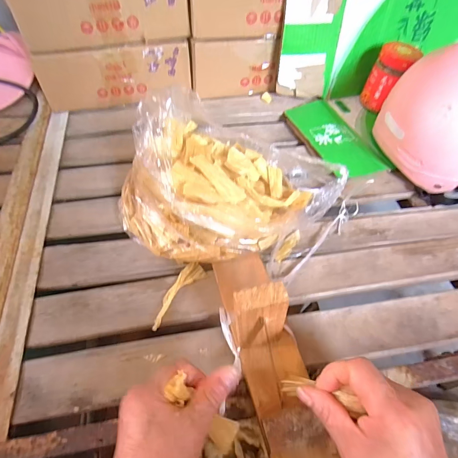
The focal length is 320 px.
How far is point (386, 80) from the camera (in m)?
0.55
